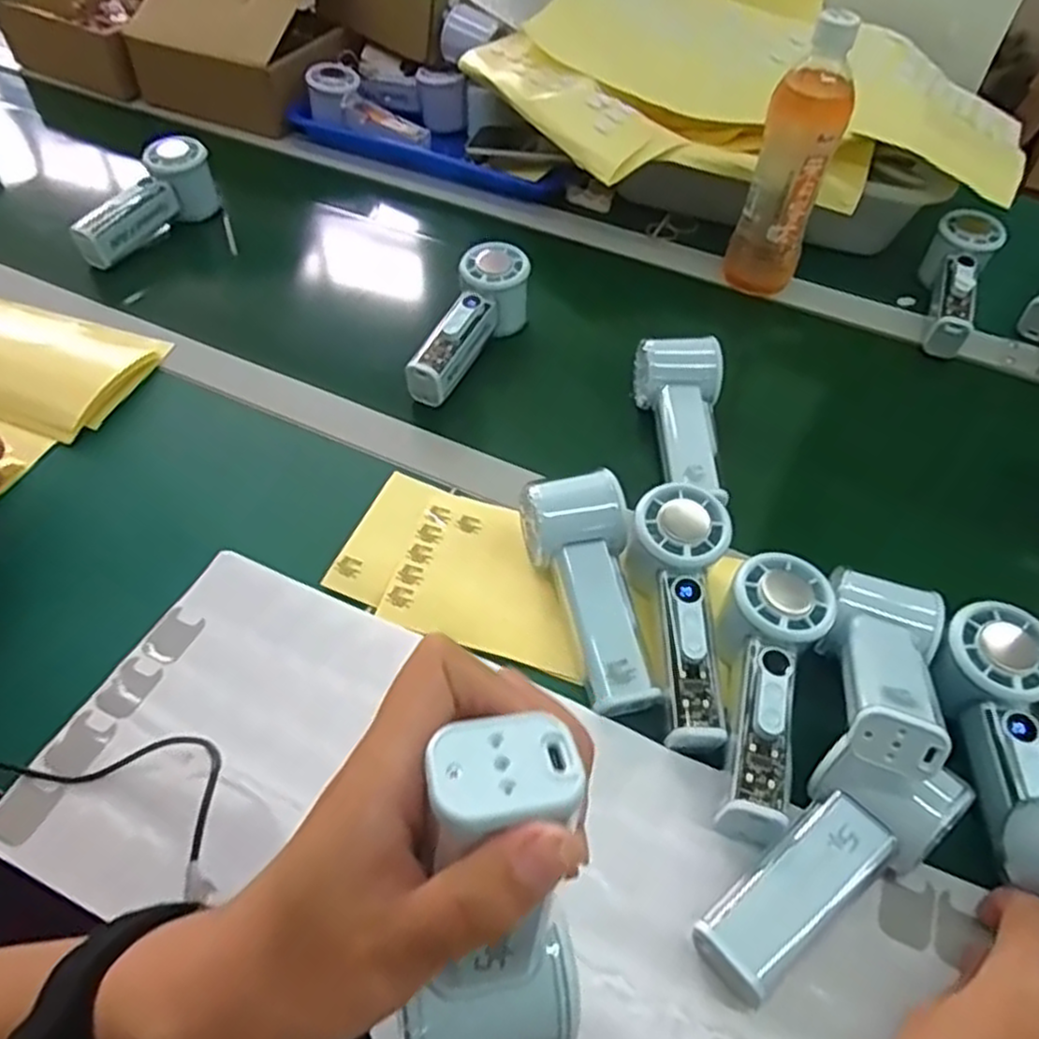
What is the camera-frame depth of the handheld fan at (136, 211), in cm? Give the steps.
Edge pixels: (70, 233), (209, 164)
True size parallel to the image plane ≈ 14.7 cm
Apparent size = √((209 - 70)² + (233 - 164)²) = 155 px
Focal length ≈ 740 px
Distance from the camera = focal length × true size / apparent size = 740 × 14.7 / 155 = 70.2 cm
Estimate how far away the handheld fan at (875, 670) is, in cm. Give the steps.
Edge pixels: (880, 579), (887, 767)
True size parallel to the image plane ≈ 10.1 cm
Apparent size = √((887 - 880)² + (767 - 579)²) = 188 px
Distance from the camera = focal length × true size / apparent size = 740 × 10.1 / 188 = 39.8 cm
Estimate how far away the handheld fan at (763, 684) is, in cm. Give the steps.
Edge pixels: (792, 555), (729, 837)
True size parallel to the image plane ≈ 15.9 cm
Apparent size = √((792 - 729)² + (837 - 555)²) = 289 px
Distance from the camera = focal length × true size / apparent size = 740 × 15.9 / 289 = 40.7 cm
